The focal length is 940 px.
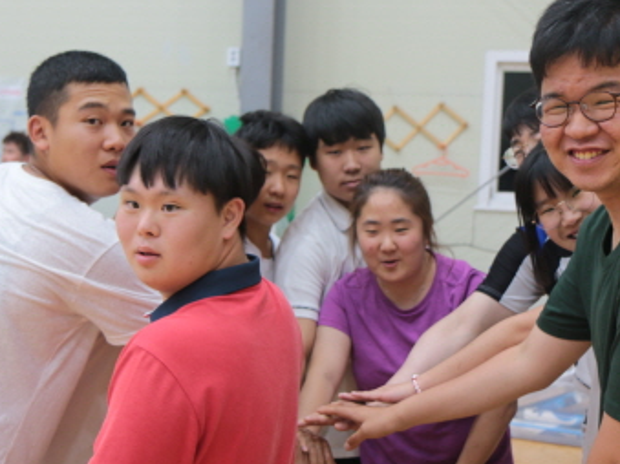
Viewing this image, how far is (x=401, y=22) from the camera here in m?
6.71

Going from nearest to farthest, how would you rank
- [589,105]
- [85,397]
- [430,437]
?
[589,105] → [85,397] → [430,437]

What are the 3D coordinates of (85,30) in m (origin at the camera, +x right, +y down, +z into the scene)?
(-1.70, -1.52, 7.08)

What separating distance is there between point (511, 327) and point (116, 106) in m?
0.87

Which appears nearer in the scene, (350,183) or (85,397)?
(85,397)

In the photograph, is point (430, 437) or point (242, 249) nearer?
point (242, 249)

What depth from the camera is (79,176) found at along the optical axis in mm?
1591

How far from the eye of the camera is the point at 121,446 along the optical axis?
109 centimetres

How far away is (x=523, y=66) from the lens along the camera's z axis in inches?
257

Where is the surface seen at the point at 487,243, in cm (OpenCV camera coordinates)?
(123, 8, 666)

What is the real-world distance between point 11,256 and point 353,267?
1004 millimetres

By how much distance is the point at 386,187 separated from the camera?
2068 mm

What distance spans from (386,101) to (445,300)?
4.78 m

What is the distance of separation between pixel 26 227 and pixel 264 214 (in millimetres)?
857

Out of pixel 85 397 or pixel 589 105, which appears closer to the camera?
pixel 589 105

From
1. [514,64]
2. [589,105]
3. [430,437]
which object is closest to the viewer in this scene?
[589,105]

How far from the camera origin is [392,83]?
672 cm

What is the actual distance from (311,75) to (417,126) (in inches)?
33.5

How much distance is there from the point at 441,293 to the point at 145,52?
537 centimetres

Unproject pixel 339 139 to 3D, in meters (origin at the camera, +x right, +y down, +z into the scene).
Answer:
(0.07, -0.22, 2.32)

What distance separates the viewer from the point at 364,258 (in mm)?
2062

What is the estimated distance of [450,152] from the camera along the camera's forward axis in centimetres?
667

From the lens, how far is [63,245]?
56.2 inches
